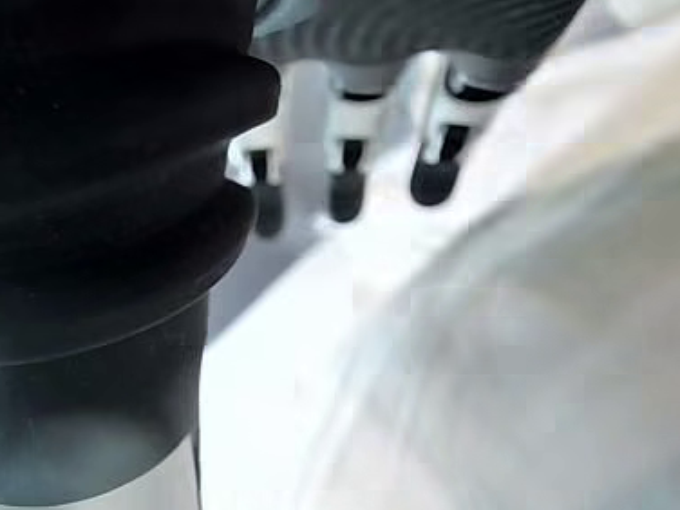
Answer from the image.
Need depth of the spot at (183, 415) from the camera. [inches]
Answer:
2.8
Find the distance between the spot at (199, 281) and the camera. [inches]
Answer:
2.4
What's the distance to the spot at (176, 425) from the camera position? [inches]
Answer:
2.8
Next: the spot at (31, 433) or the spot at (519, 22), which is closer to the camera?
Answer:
spot at (31, 433)
